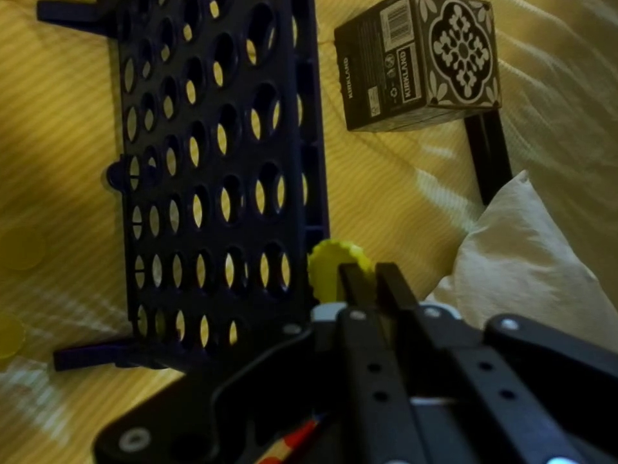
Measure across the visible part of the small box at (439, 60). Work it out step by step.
Real size ≈ 17.2 cm
Opposite edges: (339, 71), (496, 54)
Apparent size = √((496 - 339)² + (71 - 54)²) = 158 px
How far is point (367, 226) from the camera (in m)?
0.541
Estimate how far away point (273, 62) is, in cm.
20.2
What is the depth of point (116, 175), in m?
0.343
